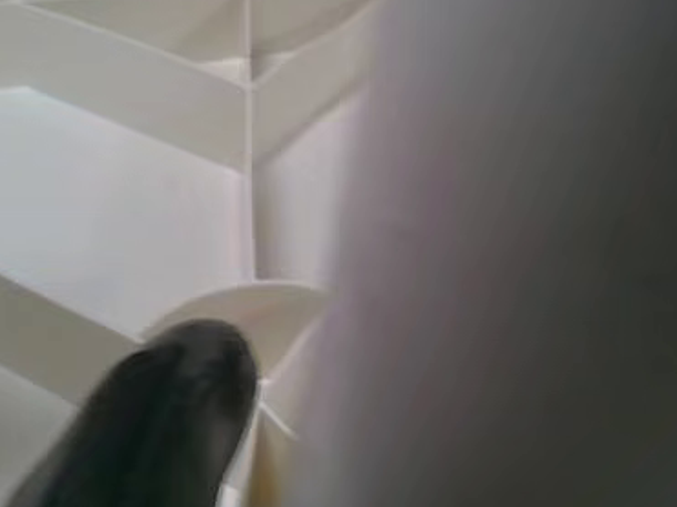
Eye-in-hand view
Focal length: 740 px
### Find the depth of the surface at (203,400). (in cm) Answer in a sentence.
The surface at (203,400) appears at a camera distance of 7.5 cm.

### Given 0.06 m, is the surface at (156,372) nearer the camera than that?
nope

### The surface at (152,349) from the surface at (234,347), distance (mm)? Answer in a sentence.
Between the surface at (152,349) and the surface at (234,347), the distance is 12 mm.

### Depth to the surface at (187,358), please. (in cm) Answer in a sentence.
From the lens, the surface at (187,358) is about 7.8 cm away.

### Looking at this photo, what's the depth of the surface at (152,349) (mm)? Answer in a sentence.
From where the picture was taken, the surface at (152,349) is about 85 mm away.

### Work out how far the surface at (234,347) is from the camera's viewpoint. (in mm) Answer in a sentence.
The distance from the camera to the surface at (234,347) is 94 mm.

